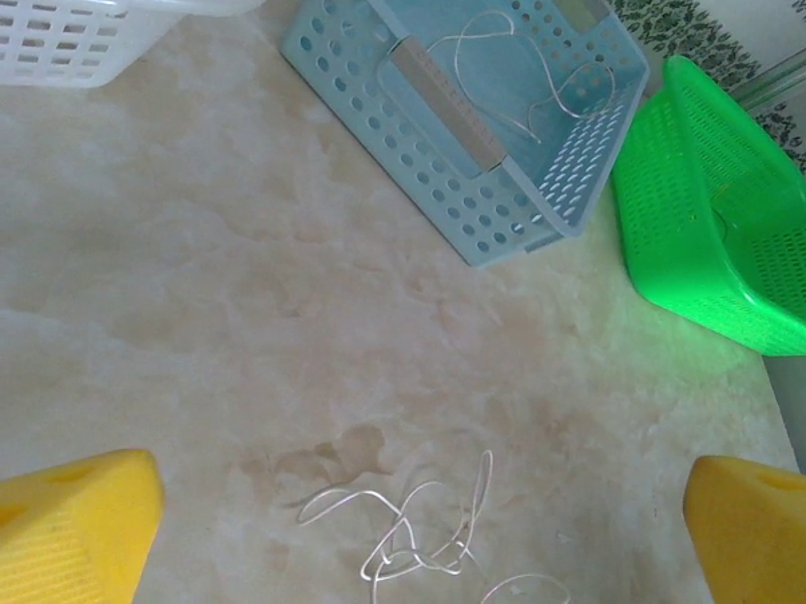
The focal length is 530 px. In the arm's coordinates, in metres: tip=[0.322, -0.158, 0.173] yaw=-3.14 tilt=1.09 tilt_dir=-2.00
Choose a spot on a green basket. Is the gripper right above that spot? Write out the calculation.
Green basket: at (717, 266)
Going straight down, the gripper lands at: (164, 519)
Error right in the image ≈ 0.336 m
Error up in the image ≈ 0.191 m
Image right, in the arm's axes = (cos(yaw), sin(yaw)) = (cos(-3.14), sin(-3.14)) = (-1.000, -0.002)
Image up, in the arm's axes = (-sin(yaw), cos(yaw)) = (0.002, -1.000)
Move = error right × image right + error up × image up = 0.336 × (-1.000, -0.002) + 0.191 × (0.002, -1.000) = (-0.336, -0.192) m
Goal = tip + move = (0.322, -0.158) + (-0.336, -0.192) = (-0.014, -0.350) m
Length of the move = √((-0.336)² + (-0.192)²) = 0.387 m
Lined up (within 0.02 m)? 0.387 ≥ 0.02, so no
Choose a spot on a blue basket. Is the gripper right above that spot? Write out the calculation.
Blue basket: at (503, 193)
Going straight down, the gripper lands at: (164, 519)
Error right in the image ≈ 0.126 m
Error up in the image ≈ 0.176 m
Image right, in the arm's axes = (cos(yaw), sin(yaw)) = (cos(-3.14), sin(-3.14)) = (-1.000, -0.002)
Image up, in the arm's axes = (-sin(yaw), cos(yaw)) = (0.002, -1.000)
Move = error right × image right + error up × image up = 0.126 × (-1.000, -0.002) + 0.176 × (0.002, -1.000) = (-0.126, -0.176) m
Goal = tip + move = (0.322, -0.158) + (-0.126, -0.176) = (0.196, -0.334) m
Length of the move = √((-0.126)² + (-0.176)²) = 0.216 m
Lined up (within 0.02 m)? 0.216 ≥ 0.02, so no
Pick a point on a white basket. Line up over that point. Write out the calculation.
White basket: at (78, 22)
Going straight down, the gripper lands at: (164, 519)
Error right in the image ≈ -0.082 m
Error up in the image ≈ 0.145 m
Image right, in the arm's axes = (cos(yaw), sin(yaw)) = (cos(-3.14), sin(-3.14)) = (-1.000, -0.002)
Image up, in the arm's axes = (-sin(yaw), cos(yaw)) = (0.002, -1.000)
Move = error right × image right + error up × image up = -0.082 × (-1.000, -0.002) + 0.145 × (0.002, -1.000) = (0.082, -0.145) m
Goal = tip + move = (0.322, -0.158) + (0.082, -0.145) = (0.404, -0.303) m
Length of the move = √(0.082² + (-0.145)²) = 0.167 m
Lined up before moving (within 0.02 m)? 0.167 ≥ 0.02, so no
